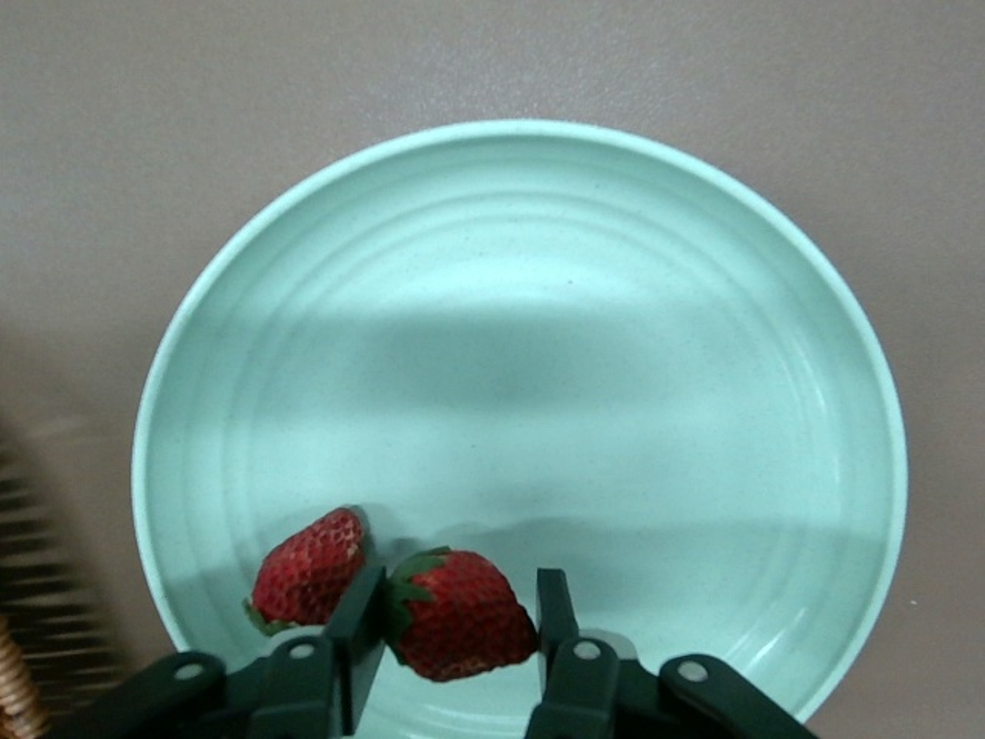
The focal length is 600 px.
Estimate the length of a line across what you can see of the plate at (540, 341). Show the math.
Physical size ≈ 18.8 cm
Edges: (149, 373), (905, 442)
Size in pixels = √((905 − 149)² + (442 − 373)²) = 759 px
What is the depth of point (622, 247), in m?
0.159
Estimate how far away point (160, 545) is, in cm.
15.7
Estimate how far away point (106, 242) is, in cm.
16.4
